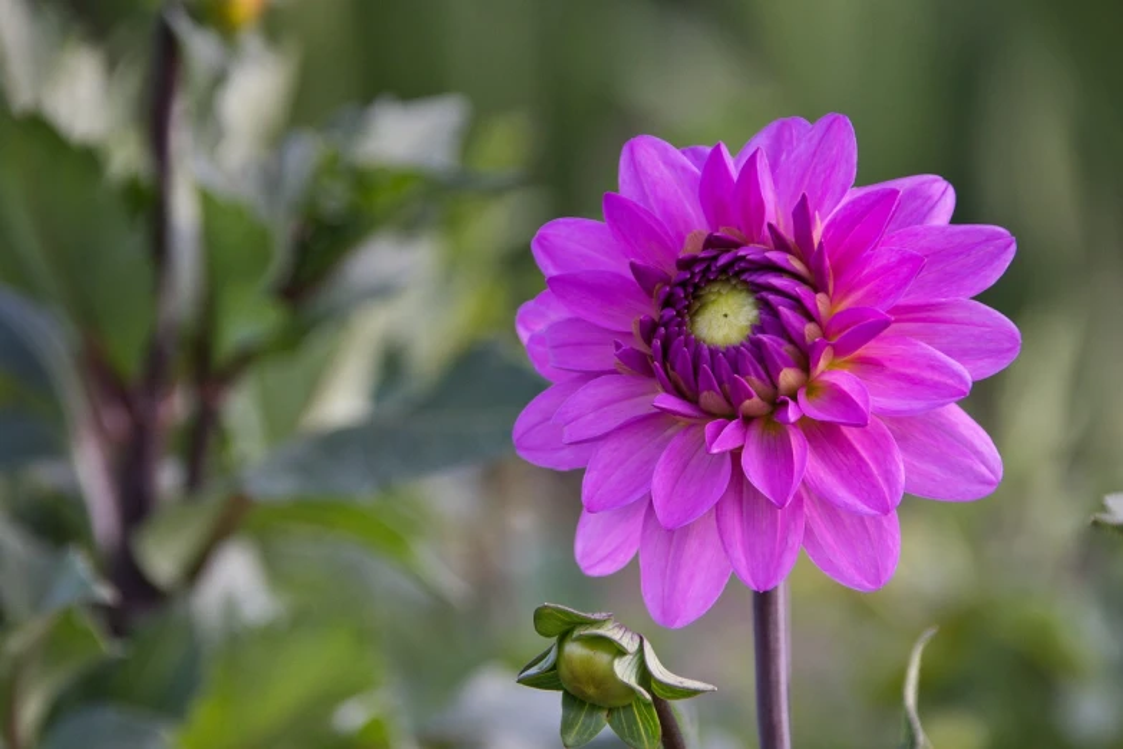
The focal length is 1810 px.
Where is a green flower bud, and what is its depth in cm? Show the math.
Location: (593, 672)
Edges: (561, 639), (624, 705)
Size in pixels = sqrt((624 - 561)**2 + (705 - 639)**2) = 91 px
Physical size ~ 1.7 cm
Distance from the camera = focal length * physical size / size in pixels = 1810 * 1.7 / 91 = 33.8 cm
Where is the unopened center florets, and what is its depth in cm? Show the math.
Location: (723, 312)
Edges: (692, 332), (752, 294)
Size in pixels = sqrt((752 - 692)**2 + (332 - 294)**2) = 71 px
Physical size ~ 1.4 cm
Distance from the camera = focal length * physical size / size in pixels = 1810 * 1.4 / 71 = 35.7 cm
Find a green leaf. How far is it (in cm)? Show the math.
Location: (406, 436)
Edges: (251, 494), (538, 385)
Size in pixels = sqrt((538 - 251)**2 + (494 - 385)**2) = 307 px
Physical size ~ 9.1 cm
Distance from the camera = focal length * physical size / size in pixels = 1810 * 9.1 / 307 = 53.7 cm
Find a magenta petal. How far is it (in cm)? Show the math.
Location: (961, 333)
Edges: (891, 310), (1019, 350)
Size in pixels = sqrt((1019 - 891)**2 + (350 - 310)**2) = 134 px
Physical size ~ 2.7 cm
Distance from the camera = focal length * physical size / size in pixels = 1810 * 2.7 / 134 = 36.5 cm
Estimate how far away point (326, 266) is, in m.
0.58
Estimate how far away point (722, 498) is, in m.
0.36
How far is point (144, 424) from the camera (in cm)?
57.8
